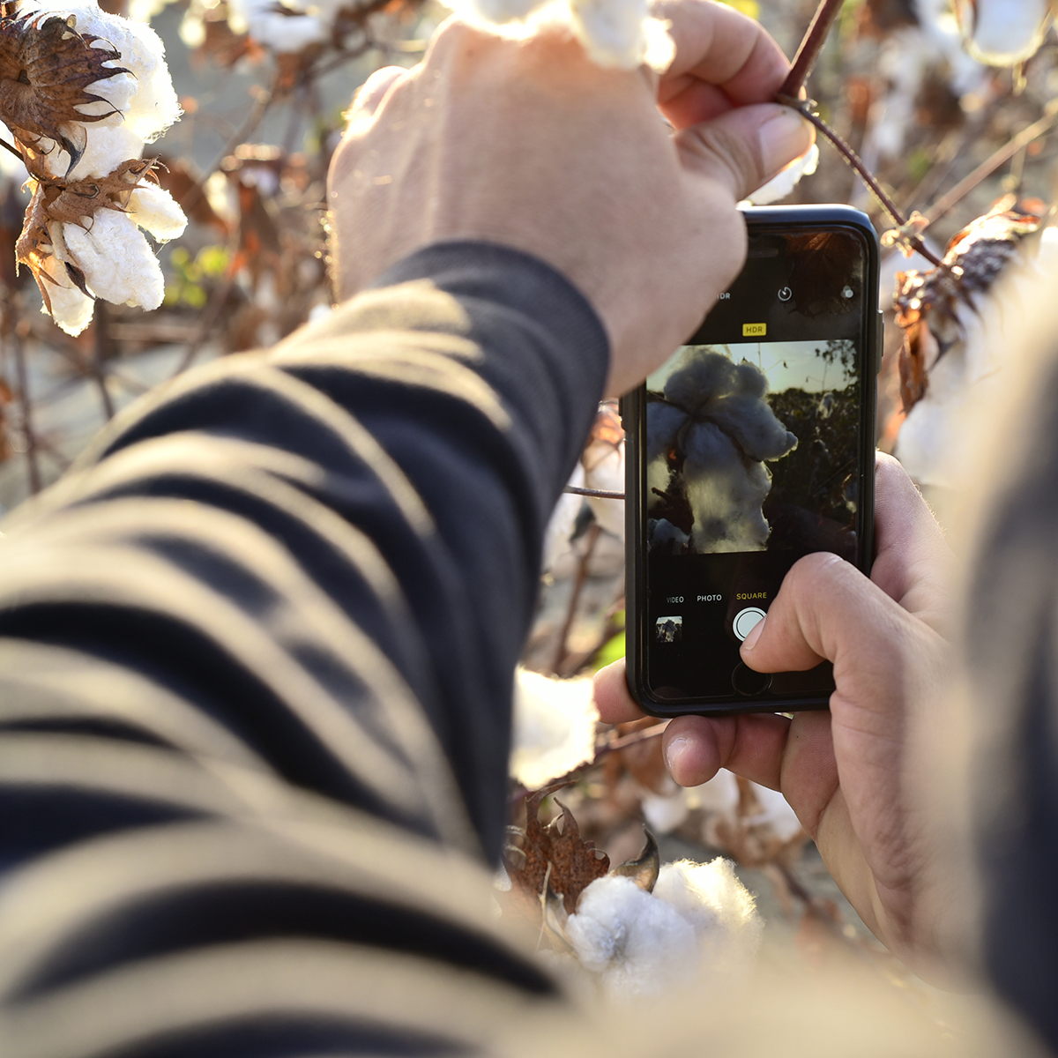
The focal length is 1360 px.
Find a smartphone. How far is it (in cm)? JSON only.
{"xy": [752, 464], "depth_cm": 37.1}
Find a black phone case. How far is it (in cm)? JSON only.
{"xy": [637, 467], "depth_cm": 36.6}
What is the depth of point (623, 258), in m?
0.27
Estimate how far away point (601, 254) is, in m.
0.27
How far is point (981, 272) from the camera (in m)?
0.37
